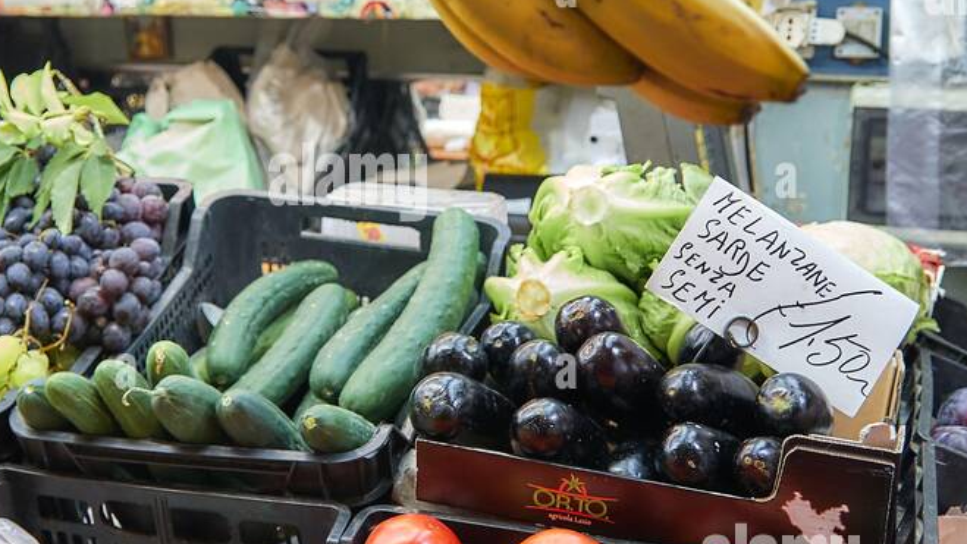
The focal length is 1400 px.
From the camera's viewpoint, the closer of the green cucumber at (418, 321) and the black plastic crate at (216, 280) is the green cucumber.
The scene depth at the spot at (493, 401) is 91cm.
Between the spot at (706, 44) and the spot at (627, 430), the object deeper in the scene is the spot at (627, 430).
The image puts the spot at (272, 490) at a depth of 98cm.
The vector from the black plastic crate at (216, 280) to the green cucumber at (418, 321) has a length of 30cm.
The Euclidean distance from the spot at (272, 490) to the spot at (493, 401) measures 18cm.
